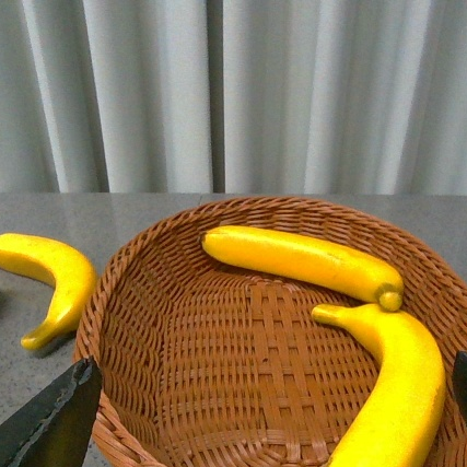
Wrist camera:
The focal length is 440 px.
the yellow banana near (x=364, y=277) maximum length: 0.172 m
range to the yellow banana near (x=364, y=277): 0.339 m
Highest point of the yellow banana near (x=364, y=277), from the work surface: 0.053 m
